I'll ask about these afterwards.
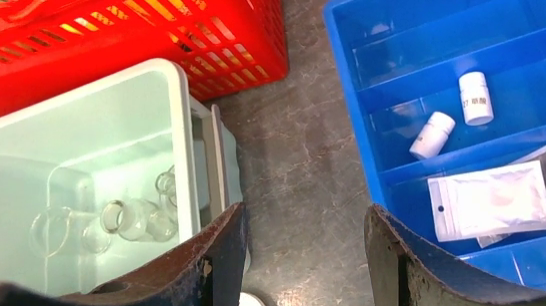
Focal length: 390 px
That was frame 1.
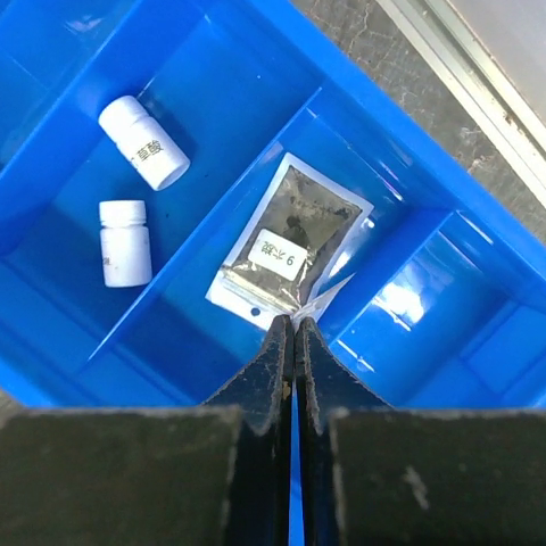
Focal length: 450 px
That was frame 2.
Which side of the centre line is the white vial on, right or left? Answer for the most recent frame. Left
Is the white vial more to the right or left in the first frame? Right
